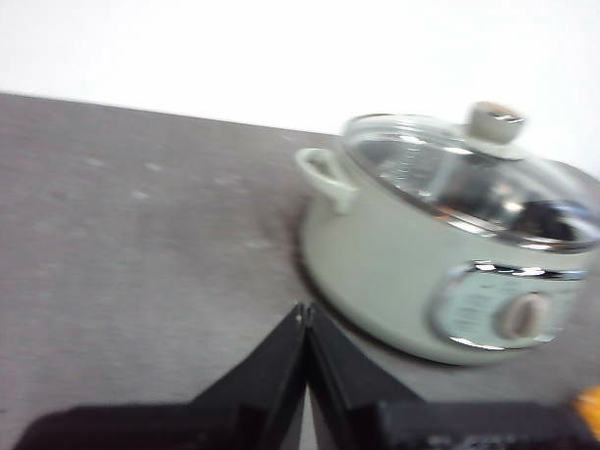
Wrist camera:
> What is the distance between the camera and the pot at pixel column 405, row 277, in m?
0.332 m
> Is the corn at pixel column 596, row 413 more remote from the camera than pixel column 393, row 64?
no
> depth check: pixel column 11, row 349 vs pixel column 196, row 123, which is farther
pixel column 196, row 123
> Depth to pixel column 408, row 37, please. Measure in m.
0.766 m
> Give the 3D distance separating the corn at pixel column 596, row 413 and pixel column 196, row 123. Measure in m.
0.619 m
> what depth is pixel column 230, row 307 at
Measure in m.
0.379 m
> From this vantage point, how far off is pixel column 333, row 283, in m?
0.380 m
